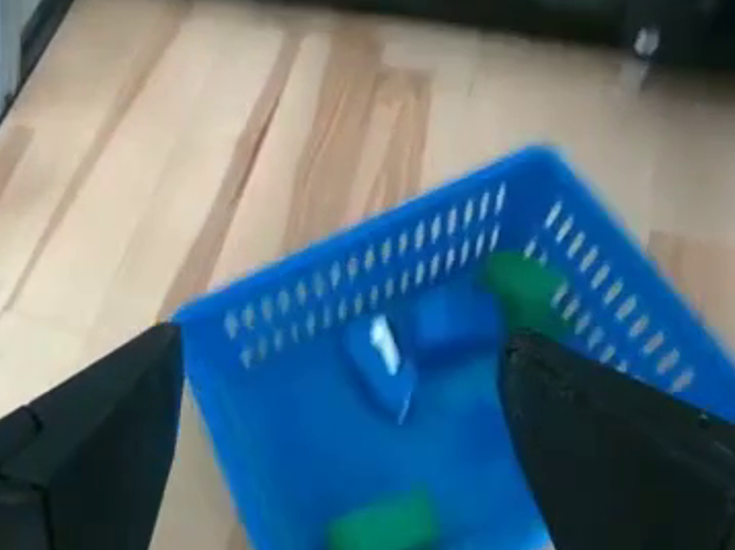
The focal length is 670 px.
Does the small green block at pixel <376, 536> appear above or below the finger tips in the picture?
The small green block at pixel <376, 536> appears below the finger tips in the picture.

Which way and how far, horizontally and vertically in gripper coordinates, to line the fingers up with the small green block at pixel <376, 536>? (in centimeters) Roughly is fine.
The sideways and vertical offset from the gripper's axis to the small green block at pixel <376, 536> is 2 cm to the right and 11 cm down.

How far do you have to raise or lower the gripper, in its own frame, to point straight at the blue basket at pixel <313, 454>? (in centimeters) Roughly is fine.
In the gripper frame, the vertical correction needed to align with the blue basket at pixel <313, 454> is 11 cm down.

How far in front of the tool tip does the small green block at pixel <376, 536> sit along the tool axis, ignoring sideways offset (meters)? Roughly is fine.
The gripper's remaining advance to be level with the small green block at pixel <376, 536> is 0.07 m.

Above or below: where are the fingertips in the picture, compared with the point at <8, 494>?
In the picture, the fingertips are above the point at <8, 494>.

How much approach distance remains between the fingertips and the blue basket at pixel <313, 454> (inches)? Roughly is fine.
Counting only the direction the gripper points, the blue basket at pixel <313, 454> is ahead of the jaw tips by 4 in.

